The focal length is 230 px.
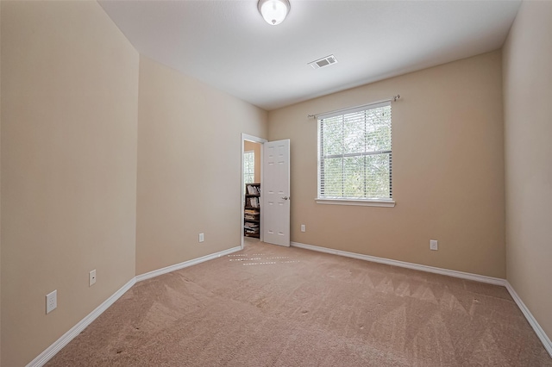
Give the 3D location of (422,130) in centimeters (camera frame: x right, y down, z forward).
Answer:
(193, -70, 306)

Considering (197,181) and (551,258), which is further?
(197,181)

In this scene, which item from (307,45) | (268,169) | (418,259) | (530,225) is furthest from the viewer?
(268,169)

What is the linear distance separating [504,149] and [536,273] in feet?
4.59

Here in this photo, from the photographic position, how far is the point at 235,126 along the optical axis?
400 centimetres

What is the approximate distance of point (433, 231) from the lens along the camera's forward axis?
9.73 ft

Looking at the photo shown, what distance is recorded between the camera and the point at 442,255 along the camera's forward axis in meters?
2.91

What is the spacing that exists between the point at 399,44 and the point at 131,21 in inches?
108

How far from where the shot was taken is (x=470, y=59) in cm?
276

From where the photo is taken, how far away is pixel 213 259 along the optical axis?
3.51 meters

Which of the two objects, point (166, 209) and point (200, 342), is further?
point (166, 209)

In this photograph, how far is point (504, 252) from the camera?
8.45 ft

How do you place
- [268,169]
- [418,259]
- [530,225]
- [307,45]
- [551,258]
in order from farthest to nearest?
[268,169] > [418,259] > [307,45] > [530,225] > [551,258]

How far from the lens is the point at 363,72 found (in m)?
3.18

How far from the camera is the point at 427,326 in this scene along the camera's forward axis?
1.81 m

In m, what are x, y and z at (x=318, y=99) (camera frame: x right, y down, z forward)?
(0.74, -1.47, 4.04)

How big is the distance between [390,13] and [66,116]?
110 inches

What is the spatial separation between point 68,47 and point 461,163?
3.98m

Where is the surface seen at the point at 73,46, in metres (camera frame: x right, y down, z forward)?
(-1.52, -1.03, 1.75)

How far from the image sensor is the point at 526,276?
1.98 m

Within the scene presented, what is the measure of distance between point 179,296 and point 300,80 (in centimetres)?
316

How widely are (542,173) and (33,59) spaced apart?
138 inches

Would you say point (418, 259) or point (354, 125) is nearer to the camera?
point (418, 259)
